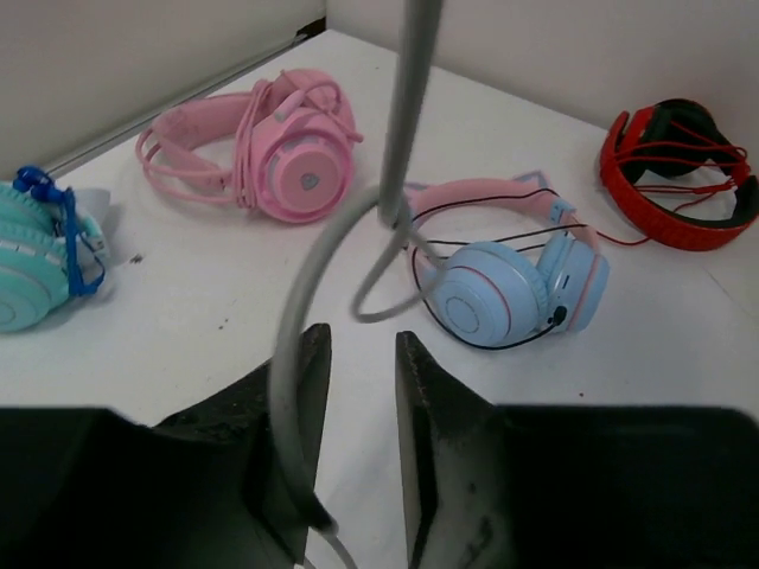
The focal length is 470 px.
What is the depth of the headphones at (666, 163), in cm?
50.6
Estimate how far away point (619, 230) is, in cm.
50.6
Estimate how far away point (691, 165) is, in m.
0.514
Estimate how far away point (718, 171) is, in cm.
57.7
